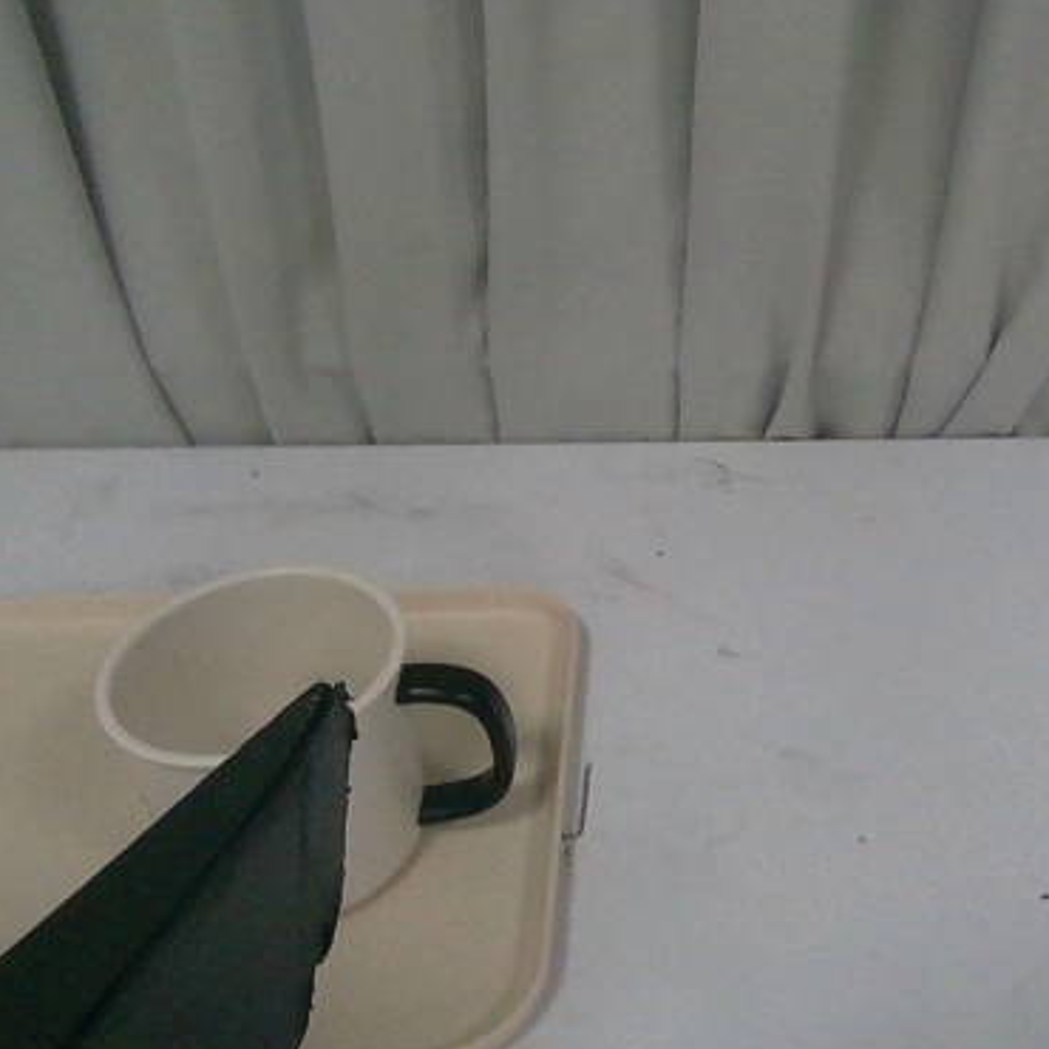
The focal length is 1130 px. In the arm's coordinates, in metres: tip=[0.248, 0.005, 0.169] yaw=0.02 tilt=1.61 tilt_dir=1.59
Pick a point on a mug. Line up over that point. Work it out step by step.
Mug: pixel (202, 676)
Going straight down, the gripper lands: below the picture
Gap right in the picture ≈ -0.175 m
Gap up in the picture ≈ 0.228 m
Picture right, in the arm's axes = (cos(yaw), sin(yaw)) = (cos(0.02), sin(0.02)) = (1.000, 0.020)
Picture up, in the arm's axes = (-sin(yaw), cos(yaw)) = (-0.020, 1.000)
Move = gap right · picture right + gap up · picture up = -0.175 · (1.000, 0.020) + 0.228 · (-0.020, 1.000) = (-0.180, 0.225) m
New position = tip + move = (0.248, 0.005) + (-0.180, 0.225) = (0.068, 0.230) m
Distance to move = √((-0.180)² + 0.225²) = 0.288 m
Already lined up (within 0.02 m)? 0.288 ≥ 0.02, so no
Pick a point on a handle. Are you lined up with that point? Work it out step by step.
Handle: pixel (429, 684)
Going straight down, the gripper lands: below the picture
Gap right in the picture ≈ -0.090 m
Gap up in the picture ≈ 0.204 m
Picture right, in the arm's axes = (cos(yaw), sin(yaw)) = (cos(0.02), sin(0.02)) = (1.000, 0.020)
Picture up, in the arm's axes = (-sin(yaw), cos(yaw)) = (-0.020, 1.000)
Move = gap right · picture right + gap up · picture up = -0.090 · (1.000, 0.020) + 0.204 · (-0.020, 1.000) = (-0.094, 0.202) m
New position = tip + move = (0.248, 0.005) + (-0.094, 0.202) = (0.154, 0.207) m
Distance to move = √((-0.094)² + 0.202²) = 0.223 m
Lined up (within 0.02 m)? 0.223 ≥ 0.02, so no
